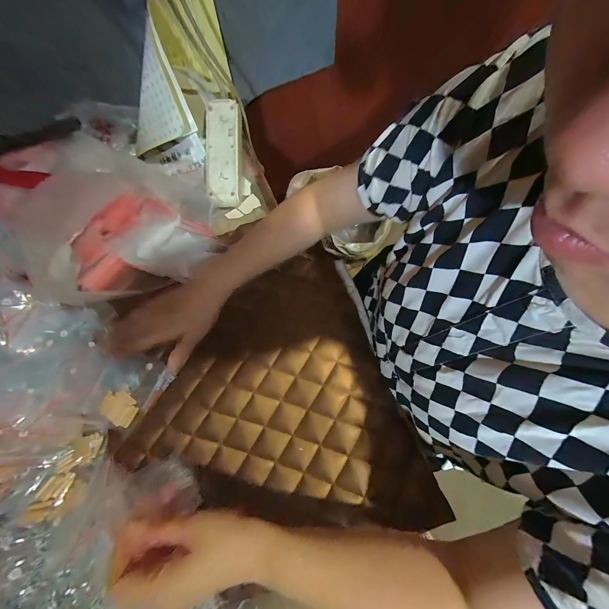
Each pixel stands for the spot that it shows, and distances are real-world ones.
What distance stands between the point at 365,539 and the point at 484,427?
162 mm

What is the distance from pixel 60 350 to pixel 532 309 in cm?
61.2

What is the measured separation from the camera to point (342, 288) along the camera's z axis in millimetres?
451

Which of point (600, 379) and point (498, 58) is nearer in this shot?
point (600, 379)

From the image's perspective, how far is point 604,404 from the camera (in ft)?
0.534

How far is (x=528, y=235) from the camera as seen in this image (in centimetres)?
18.8

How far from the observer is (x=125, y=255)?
439mm

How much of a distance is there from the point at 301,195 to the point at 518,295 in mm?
291

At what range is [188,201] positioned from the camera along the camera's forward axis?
489 mm

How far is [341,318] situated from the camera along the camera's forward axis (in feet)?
1.415

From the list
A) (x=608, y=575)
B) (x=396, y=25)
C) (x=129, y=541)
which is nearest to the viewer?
(x=608, y=575)

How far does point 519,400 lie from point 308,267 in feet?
1.052

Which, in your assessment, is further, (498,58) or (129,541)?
(129,541)

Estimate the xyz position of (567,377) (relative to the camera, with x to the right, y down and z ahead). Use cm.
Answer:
(18.0, 5.0, 17.5)

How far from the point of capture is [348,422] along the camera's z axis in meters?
0.371

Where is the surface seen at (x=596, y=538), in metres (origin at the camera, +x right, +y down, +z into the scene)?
(0.190, 0.152, 0.167)

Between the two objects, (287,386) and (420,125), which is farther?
(287,386)

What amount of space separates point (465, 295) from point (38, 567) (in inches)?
22.85

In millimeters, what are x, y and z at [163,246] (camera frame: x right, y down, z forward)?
(-253, -104, 458)

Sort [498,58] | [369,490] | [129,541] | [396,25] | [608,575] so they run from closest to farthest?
1. [608,575]
2. [498,58]
3. [129,541]
4. [369,490]
5. [396,25]

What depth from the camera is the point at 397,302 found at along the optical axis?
31.5 cm

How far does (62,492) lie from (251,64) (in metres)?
0.821

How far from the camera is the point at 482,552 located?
0.234 m
